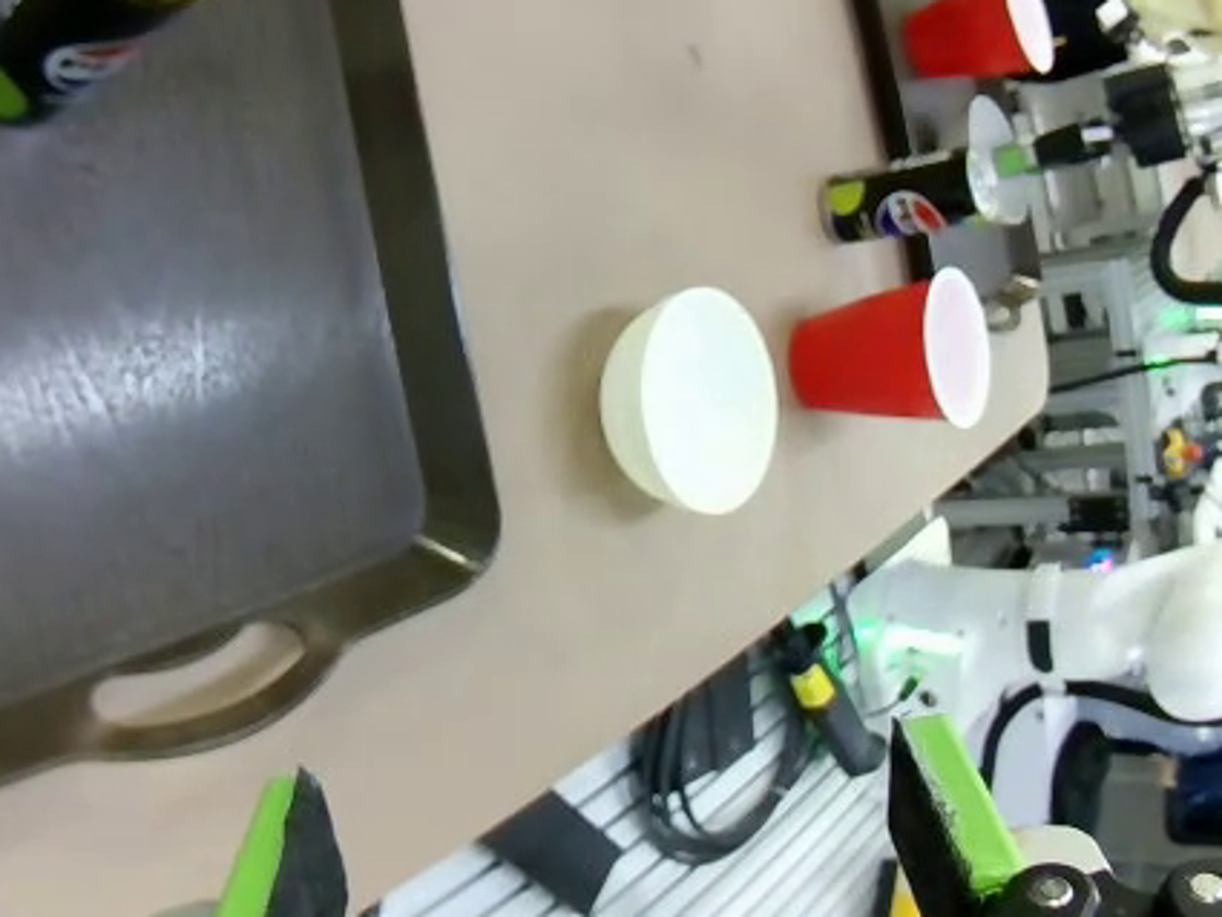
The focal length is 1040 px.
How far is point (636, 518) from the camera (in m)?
0.570
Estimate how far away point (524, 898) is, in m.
0.729
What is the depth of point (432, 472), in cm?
45.6
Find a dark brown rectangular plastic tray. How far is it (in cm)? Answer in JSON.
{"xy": [96, 389], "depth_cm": 35.6}
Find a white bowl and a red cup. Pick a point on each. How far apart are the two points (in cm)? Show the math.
White bowl: at (685, 383), depth ≈ 54.1 cm
Red cup: at (901, 352), depth ≈ 61.6 cm
Offset across the image ≈ 14.8 cm
Depth offset = 61.6 − 54.1 = 7.5 cm
Distance = √(offset across the image² + depth offset²) = √(14.8² + 7.5²) = 16.6 cm
